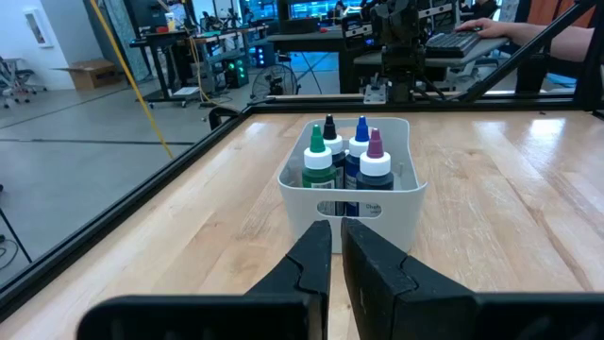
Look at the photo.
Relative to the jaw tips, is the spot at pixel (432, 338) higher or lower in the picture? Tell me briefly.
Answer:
The spot at pixel (432, 338) is lower in the picture.
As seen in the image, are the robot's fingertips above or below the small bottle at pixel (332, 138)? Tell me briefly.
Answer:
In the image, the robot's fingertips are below the small bottle at pixel (332, 138).
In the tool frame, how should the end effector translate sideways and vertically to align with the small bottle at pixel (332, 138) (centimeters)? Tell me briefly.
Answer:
Shift 1.9 centimetres to the right and 2.1 centimetres down.
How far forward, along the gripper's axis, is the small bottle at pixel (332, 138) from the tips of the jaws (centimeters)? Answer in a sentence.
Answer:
Projected onto the approach axis, the distance from the fingertips to the small bottle at pixel (332, 138) comes to 22.2 centimetres.
